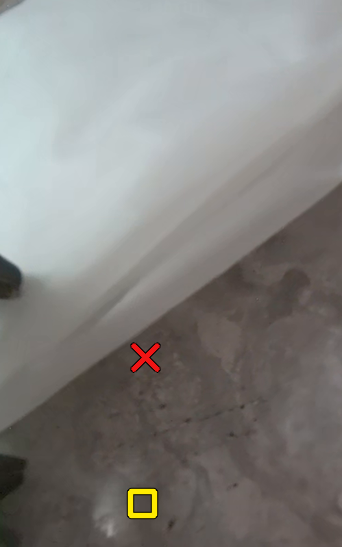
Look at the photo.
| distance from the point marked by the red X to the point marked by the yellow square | 4 cm |
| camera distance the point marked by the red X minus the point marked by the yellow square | 3 cm |
